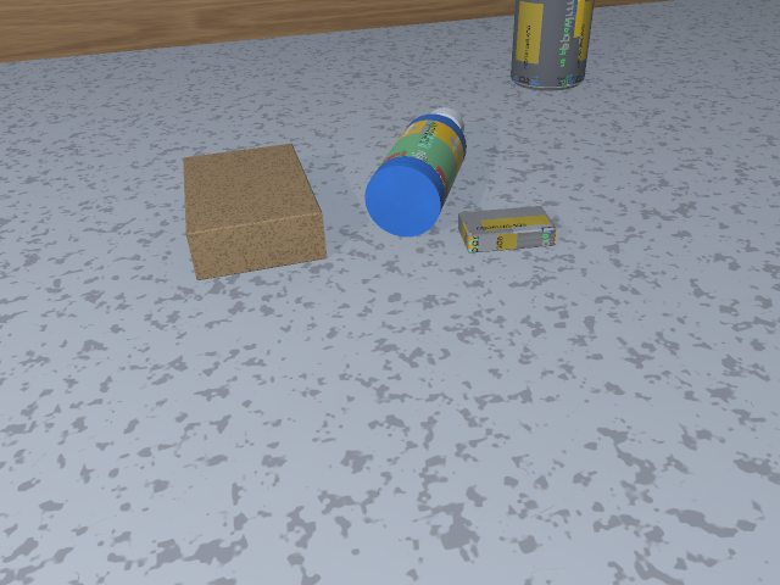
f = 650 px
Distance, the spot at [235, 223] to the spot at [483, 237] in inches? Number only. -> 5.6
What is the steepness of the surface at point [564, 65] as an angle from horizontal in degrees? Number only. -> 90
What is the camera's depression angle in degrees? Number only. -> 34
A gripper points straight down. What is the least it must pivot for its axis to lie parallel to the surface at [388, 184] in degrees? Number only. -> 0
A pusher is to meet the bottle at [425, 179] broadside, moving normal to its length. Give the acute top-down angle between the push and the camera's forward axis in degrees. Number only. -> 75
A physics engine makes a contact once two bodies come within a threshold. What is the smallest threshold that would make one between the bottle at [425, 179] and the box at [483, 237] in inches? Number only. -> 0.4
